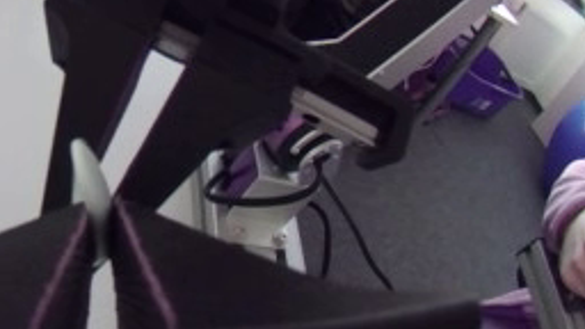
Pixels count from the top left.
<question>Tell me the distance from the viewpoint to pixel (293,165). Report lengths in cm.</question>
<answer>41.4 cm</answer>
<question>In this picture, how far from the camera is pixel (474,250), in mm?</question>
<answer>2080 mm</answer>
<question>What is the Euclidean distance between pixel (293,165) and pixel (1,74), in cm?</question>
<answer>28.7 cm</answer>
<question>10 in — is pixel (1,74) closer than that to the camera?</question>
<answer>no</answer>
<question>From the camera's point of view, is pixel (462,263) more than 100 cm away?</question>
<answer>yes</answer>
